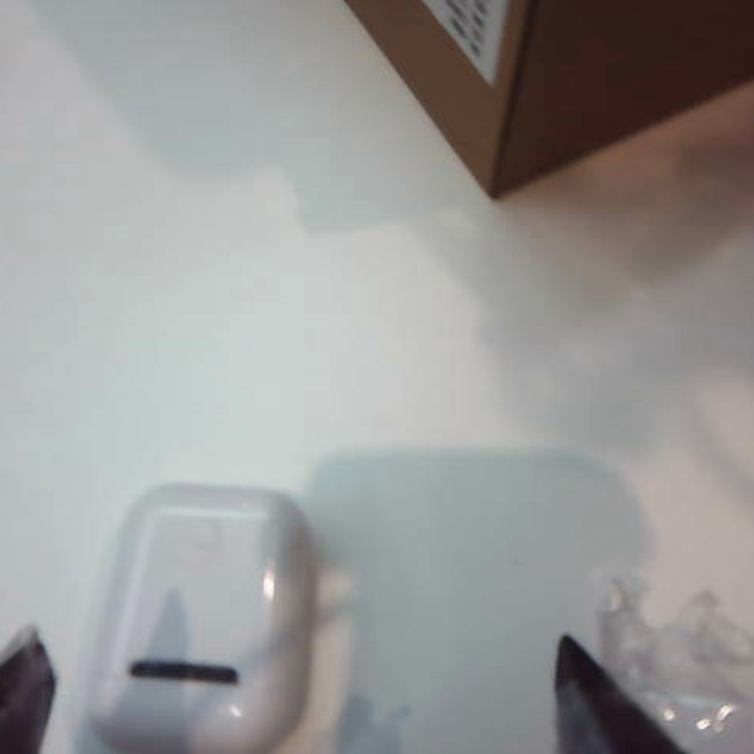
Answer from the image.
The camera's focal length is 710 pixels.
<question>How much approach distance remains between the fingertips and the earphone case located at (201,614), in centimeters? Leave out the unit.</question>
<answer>4.4</answer>
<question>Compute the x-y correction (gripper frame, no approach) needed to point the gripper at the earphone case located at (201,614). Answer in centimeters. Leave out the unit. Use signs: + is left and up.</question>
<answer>[2.7, -3.9]</answer>
